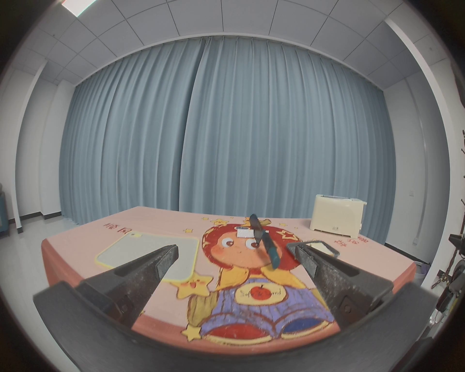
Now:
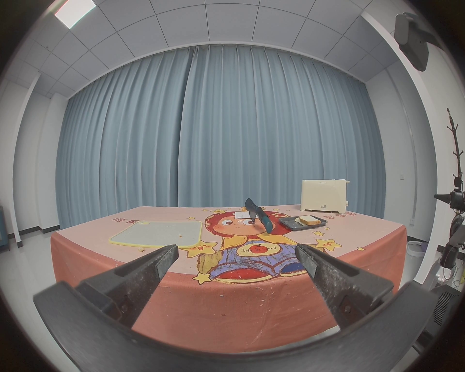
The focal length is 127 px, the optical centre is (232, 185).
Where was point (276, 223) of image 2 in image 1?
[283, 249]
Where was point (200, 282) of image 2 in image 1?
[189, 338]
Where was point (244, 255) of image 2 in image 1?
[242, 302]
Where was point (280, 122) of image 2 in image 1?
[293, 124]
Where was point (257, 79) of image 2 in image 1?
[272, 75]
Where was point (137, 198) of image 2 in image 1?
[138, 193]
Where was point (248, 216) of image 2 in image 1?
[251, 236]
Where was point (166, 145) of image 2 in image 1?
[171, 140]
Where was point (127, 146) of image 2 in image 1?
[131, 138]
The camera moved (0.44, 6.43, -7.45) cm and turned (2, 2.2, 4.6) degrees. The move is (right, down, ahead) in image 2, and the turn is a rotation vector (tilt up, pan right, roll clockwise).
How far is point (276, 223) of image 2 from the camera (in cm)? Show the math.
In image 1: (283, 249)
Lens distortion: too large to triangulate
Estimated depth ~ 43.2 cm
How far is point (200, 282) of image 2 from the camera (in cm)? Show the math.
In image 1: (189, 338)
Lens distortion: too large to triangulate
Estimated depth ~ 16.1 cm
